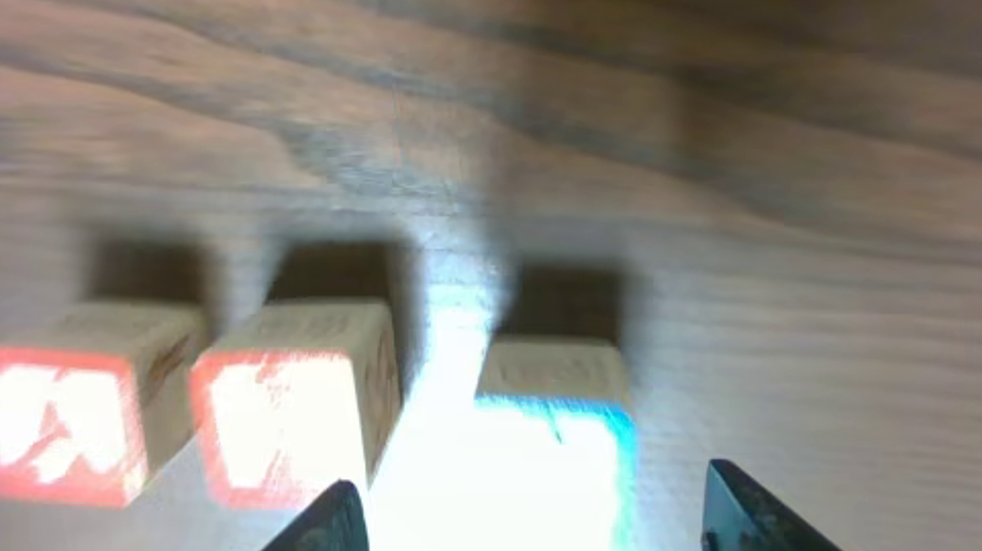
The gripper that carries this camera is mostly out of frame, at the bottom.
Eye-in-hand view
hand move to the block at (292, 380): 1.6 inches to the left; 0.3 inches up; 1.1 inches forward
